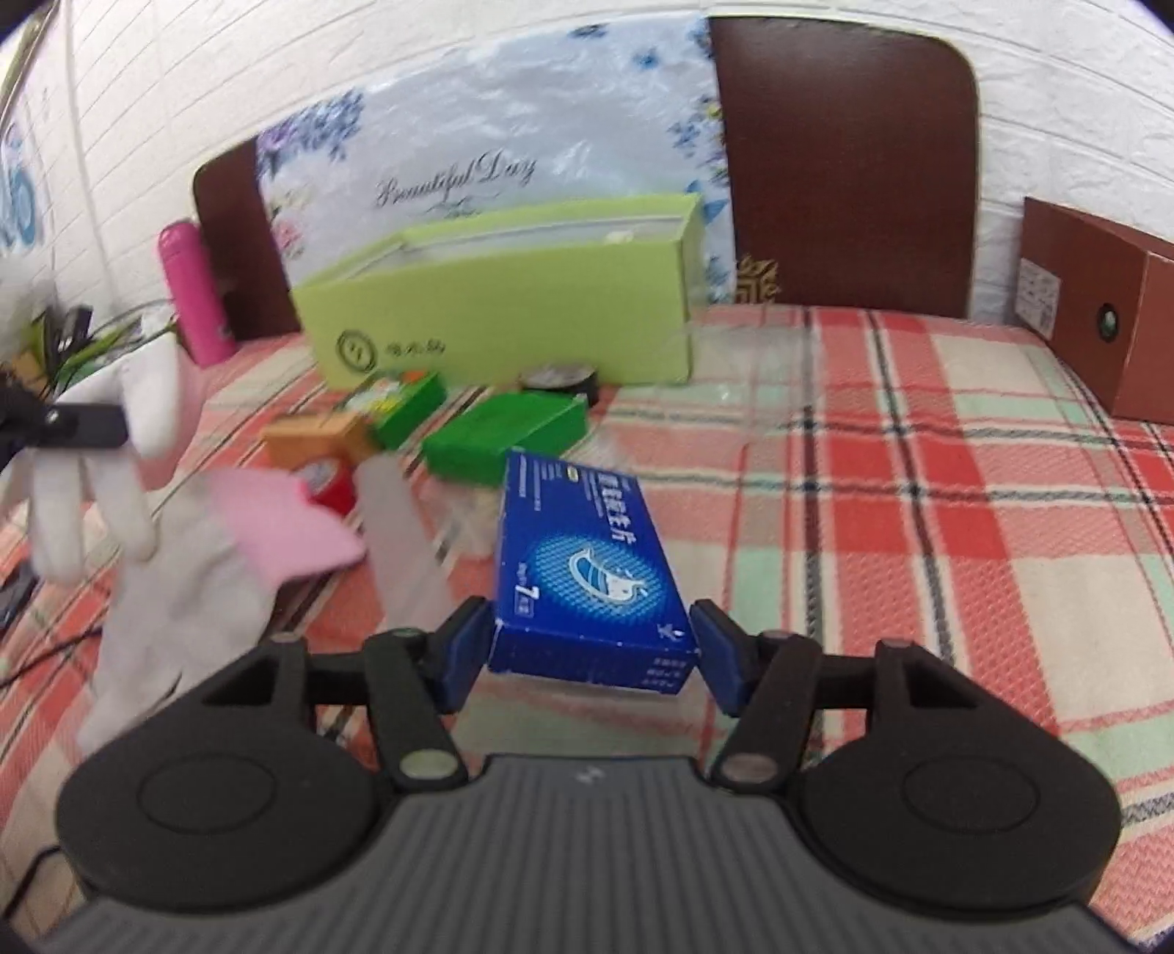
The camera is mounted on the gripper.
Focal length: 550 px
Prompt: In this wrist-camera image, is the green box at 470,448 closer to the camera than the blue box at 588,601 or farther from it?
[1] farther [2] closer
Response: [1] farther

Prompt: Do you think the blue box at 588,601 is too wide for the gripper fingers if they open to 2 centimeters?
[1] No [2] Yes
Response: [2] Yes

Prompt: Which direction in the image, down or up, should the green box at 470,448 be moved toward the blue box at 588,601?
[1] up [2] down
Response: [2] down

